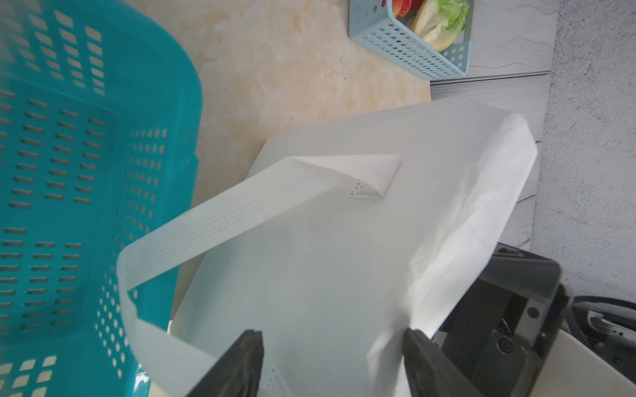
A string stretched from the point at (127,310) to the point at (370,363) would measure 14.9 centimeters.
Between the point at (101,163) and the point at (292,97), the distance is 21.2 centimeters.
The point at (292,97) lies at roughly 30.0 centimeters from the camera.
From the lens, the point at (90,36) is about 12.2 centimeters away.
